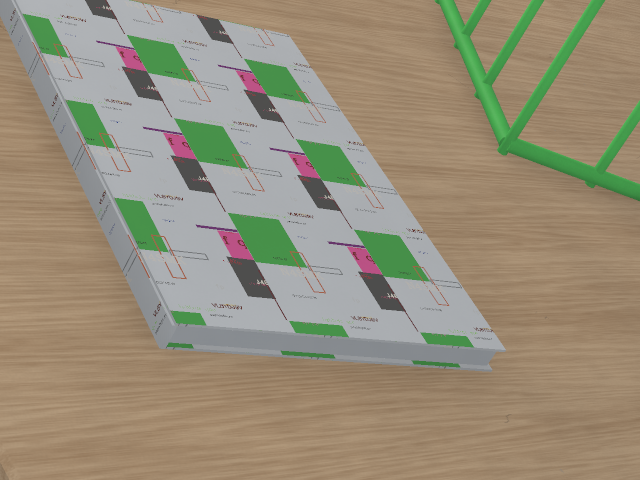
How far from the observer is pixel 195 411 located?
1.506 ft

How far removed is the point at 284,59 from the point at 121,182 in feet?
0.52

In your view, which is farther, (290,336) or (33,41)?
(33,41)

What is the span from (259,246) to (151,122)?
0.225 feet

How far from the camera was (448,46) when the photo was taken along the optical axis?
789 millimetres

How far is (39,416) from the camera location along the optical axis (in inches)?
16.76

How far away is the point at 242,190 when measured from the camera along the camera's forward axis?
21.78 inches

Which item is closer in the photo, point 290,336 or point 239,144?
point 290,336

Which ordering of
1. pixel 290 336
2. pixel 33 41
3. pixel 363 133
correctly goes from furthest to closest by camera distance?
pixel 363 133, pixel 33 41, pixel 290 336

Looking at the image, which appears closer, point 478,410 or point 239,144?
point 478,410

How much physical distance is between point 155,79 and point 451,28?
25.1 centimetres

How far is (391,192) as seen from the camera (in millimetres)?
606

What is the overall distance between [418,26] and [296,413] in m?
0.35

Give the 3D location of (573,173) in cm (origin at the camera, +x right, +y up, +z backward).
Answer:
(11.7, 3.1, -72.3)

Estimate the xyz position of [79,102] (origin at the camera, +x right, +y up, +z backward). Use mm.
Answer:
(-84, 48, -549)

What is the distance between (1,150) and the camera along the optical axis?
1.712 feet

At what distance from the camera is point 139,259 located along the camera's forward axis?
49.1 centimetres

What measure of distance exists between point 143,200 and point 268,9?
0.23m

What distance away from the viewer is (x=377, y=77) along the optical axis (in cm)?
71.6

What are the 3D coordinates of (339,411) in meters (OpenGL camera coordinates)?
(0.006, -0.054, -0.493)

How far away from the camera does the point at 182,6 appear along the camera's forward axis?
679 millimetres

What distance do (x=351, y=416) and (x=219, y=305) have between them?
0.06 m

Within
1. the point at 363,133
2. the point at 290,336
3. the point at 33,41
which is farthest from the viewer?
the point at 363,133
